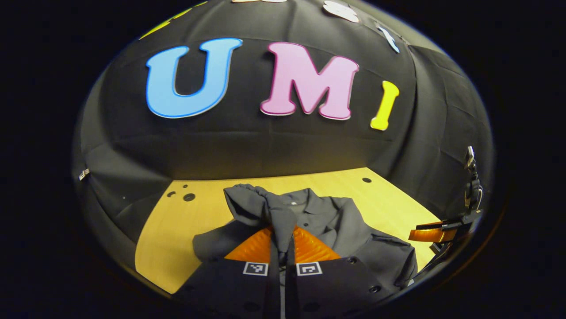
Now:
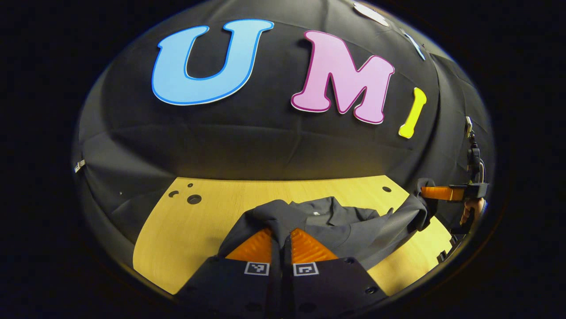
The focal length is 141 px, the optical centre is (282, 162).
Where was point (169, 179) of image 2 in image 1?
[166, 182]
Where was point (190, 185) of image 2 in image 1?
[185, 186]
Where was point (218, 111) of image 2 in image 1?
[203, 121]
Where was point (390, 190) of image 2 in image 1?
[370, 181]
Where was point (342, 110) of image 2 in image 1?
[307, 111]
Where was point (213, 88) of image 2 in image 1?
[197, 103]
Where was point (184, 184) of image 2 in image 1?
[179, 186]
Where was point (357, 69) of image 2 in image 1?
[318, 72]
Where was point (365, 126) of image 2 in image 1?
[333, 122]
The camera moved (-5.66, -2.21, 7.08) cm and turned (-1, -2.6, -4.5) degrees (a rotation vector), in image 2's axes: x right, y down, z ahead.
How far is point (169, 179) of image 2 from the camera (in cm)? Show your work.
In image 1: (166, 182)
Lens distortion: too large to triangulate
Estimated depth ~ 46.8 cm
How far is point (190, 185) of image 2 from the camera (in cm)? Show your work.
In image 1: (185, 186)
Lens distortion: too large to triangulate
Estimated depth ~ 47.0 cm
